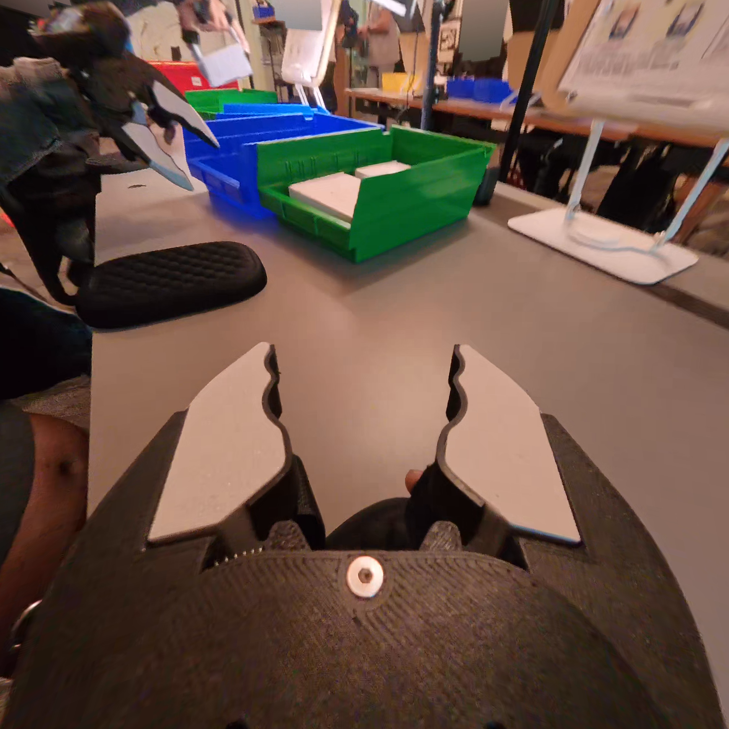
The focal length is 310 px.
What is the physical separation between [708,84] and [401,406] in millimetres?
460

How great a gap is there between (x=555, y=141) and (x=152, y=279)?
1.93 m

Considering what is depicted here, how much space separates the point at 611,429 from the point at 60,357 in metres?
0.69

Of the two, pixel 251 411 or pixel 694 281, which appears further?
pixel 694 281

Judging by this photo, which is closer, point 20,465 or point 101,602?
point 101,602

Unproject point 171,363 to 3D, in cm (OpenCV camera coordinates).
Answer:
(-16.6, -0.1, 26.8)

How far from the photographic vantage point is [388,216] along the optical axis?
38.3 cm

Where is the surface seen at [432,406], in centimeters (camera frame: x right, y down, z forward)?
(5.4, 3.3, 24.2)

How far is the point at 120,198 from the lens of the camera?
55.7 centimetres

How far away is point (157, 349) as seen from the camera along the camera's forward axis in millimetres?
279

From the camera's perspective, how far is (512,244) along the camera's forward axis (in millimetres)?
458

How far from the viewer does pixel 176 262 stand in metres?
0.35

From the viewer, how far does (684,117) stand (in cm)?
32.8

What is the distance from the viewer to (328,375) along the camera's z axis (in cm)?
26.2

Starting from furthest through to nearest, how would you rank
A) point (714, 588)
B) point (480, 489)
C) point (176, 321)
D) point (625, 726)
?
point (176, 321) > point (714, 588) > point (480, 489) > point (625, 726)

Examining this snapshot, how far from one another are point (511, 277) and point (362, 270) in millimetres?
190

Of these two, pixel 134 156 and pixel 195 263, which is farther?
pixel 134 156

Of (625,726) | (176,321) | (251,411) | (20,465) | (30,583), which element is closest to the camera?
(625,726)

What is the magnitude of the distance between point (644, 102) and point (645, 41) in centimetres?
6.5

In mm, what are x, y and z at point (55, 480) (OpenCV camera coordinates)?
(-220, 83, 222)

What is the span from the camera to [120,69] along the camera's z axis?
0.36 metres

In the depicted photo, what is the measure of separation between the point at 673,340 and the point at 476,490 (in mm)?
377

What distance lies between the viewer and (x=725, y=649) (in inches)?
5.69
